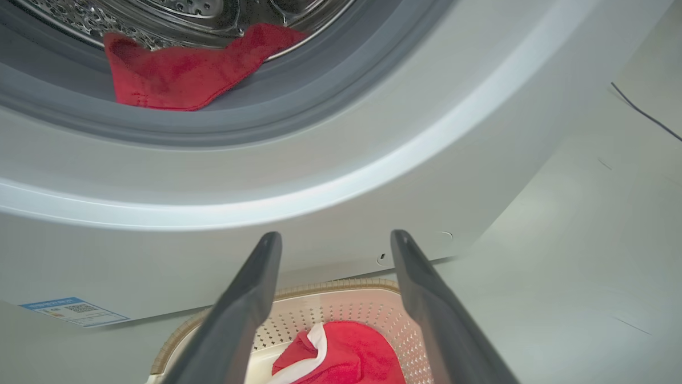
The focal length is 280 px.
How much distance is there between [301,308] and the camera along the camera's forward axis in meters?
0.27

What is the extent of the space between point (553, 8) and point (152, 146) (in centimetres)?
22.7

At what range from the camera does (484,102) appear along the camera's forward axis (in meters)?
0.17

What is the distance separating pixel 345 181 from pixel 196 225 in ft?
0.38

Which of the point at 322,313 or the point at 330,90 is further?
the point at 322,313

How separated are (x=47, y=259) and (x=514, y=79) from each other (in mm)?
348

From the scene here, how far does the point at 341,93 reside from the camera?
0.519ft

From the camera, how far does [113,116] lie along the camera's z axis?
14.0 centimetres

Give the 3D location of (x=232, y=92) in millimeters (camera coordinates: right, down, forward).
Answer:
(-59, -55, 150)

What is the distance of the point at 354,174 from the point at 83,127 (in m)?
0.17

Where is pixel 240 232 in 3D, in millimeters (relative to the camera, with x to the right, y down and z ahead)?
(-79, 32, 217)

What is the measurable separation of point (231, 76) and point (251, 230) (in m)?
0.12

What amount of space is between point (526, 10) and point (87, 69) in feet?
0.75

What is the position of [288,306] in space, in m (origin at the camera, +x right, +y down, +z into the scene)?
(-0.051, 0.111, 0.269)

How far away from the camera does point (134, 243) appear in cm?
20.3

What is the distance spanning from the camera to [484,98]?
165 mm

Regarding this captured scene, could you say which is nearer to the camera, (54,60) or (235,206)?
(54,60)

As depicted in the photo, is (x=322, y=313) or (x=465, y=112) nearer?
(x=465, y=112)

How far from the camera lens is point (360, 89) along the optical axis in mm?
158

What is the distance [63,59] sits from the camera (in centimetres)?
13.5

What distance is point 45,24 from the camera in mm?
133
